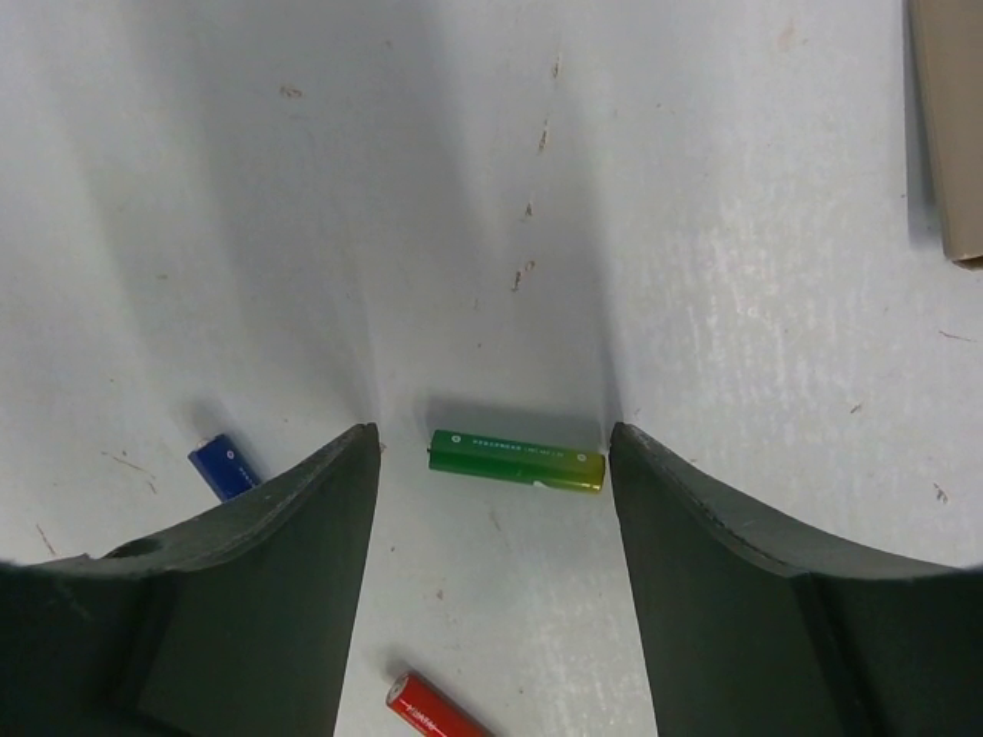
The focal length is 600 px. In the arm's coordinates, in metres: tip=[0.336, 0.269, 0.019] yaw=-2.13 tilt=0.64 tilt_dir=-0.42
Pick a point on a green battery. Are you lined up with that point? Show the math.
Green battery: at (483, 456)
Where the gripper would land if it went straight down: (493, 440)
Gap right in the picture ≈ -0.001 m
Gap up in the picture ≈ -0.003 m
Picture right, in the arm's axes = (cos(yaw), sin(yaw)) = (cos(-2.13), sin(-2.13)) = (-0.531, -0.848)
Picture up, in the arm's axes = (-sin(yaw), cos(yaw)) = (0.848, -0.531)
Move = gap right × picture right + gap up × picture up = -0.001 × (-0.531, -0.848) + (-0.003) × (0.848, -0.531) = (-0.002, 0.002) m
Goal = tip + move = (0.336, 0.269) + (-0.002, 0.002) = (0.334, 0.271) m
Distance to move = √((-0.002)² + 0.002²) = 0.003 m
Lined up (within 0.02 m)? 0.003 < 0.02, so yes
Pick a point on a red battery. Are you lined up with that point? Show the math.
Red battery: at (410, 697)
Where the gripper would land if it went straight down: (493, 440)
Gap right in the picture ≈ -0.023 m
Gap up in the picture ≈ -0.080 m
Picture right, in the arm's axes = (cos(yaw), sin(yaw)) = (cos(-2.13), sin(-2.13)) = (-0.531, -0.848)
Picture up, in the arm's axes = (-sin(yaw), cos(yaw)) = (0.848, -0.531)
Move = gap right × picture right + gap up × picture up = -0.023 × (-0.531, -0.848) + (-0.080) × (0.848, -0.531) = (-0.056, 0.062) m
Goal = tip + move = (0.336, 0.269) + (-0.056, 0.062) = (0.280, 0.331) m
Distance to move = √((-0.056)² + 0.062²) = 0.084 m
Lined up (within 0.02 m)? 0.084 ≥ 0.02, so no
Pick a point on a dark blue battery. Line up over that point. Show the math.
Dark blue battery: at (223, 467)
Where the gripper would land if it went straight down: (493, 440)
Gap right in the picture ≈ -0.068 m
Gap up in the picture ≈ -0.007 m
Picture right, in the arm's axes = (cos(yaw), sin(yaw)) = (cos(-2.13), sin(-2.13)) = (-0.531, -0.848)
Picture up, in the arm's axes = (-sin(yaw), cos(yaw)) = (0.848, -0.531)
Move = gap right × picture right + gap up × picture up = -0.068 × (-0.531, -0.848) + (-0.007) × (0.848, -0.531) = (0.030, 0.061) m
Goal = tip + move = (0.336, 0.269) + (0.030, 0.061) = (0.366, 0.330) m
Distance to move = √(0.030² + 0.061²) = 0.068 m
Lined up before moving (within 0.02 m)? 0.068 ≥ 0.02, so no
